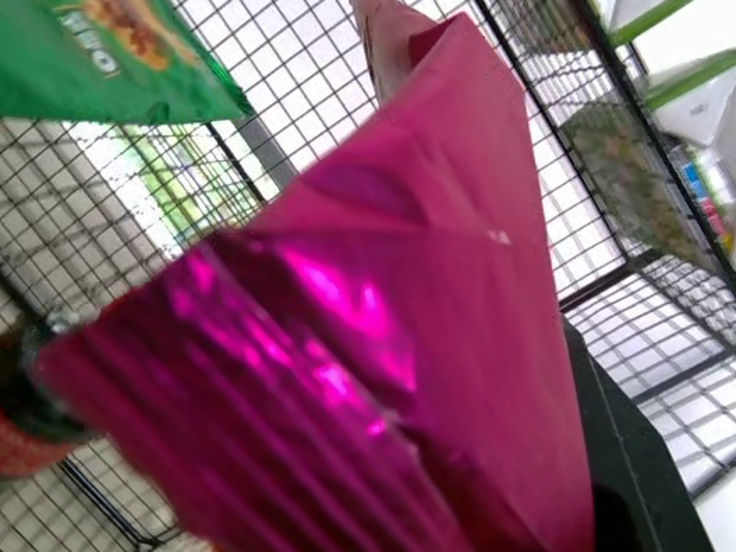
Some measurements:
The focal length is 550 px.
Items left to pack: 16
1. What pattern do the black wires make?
A grid of small squares
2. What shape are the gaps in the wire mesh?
Square
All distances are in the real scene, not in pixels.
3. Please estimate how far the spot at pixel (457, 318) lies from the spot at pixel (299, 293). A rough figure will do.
0.02 m
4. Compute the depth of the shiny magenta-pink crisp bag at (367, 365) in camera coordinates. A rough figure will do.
0.05 m
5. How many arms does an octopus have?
An octopus has eight arms.
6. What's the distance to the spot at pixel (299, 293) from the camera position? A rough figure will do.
0.05 m
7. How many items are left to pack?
There are 16 items left to pack.
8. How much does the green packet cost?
I can't tell its price from the photo.
